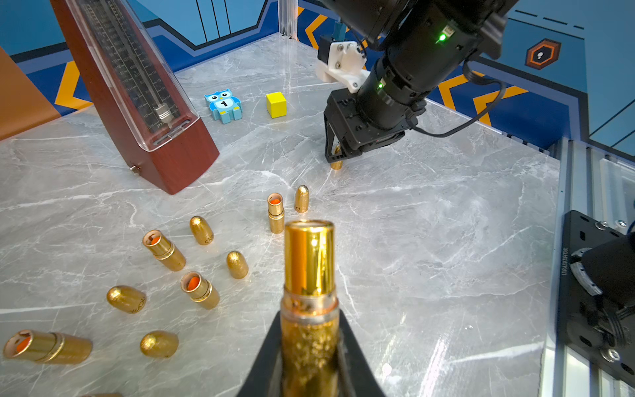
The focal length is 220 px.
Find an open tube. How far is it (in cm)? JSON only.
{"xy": [276, 212], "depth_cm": 24.5}
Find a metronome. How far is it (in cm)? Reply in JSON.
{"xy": [144, 96], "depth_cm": 23.8}
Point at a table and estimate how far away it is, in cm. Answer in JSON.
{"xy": [429, 223], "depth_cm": 30.6}
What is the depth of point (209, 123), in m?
0.392
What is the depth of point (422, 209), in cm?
31.8
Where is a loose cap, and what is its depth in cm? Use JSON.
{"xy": [301, 199], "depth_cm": 28.4}
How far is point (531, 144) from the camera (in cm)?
45.0
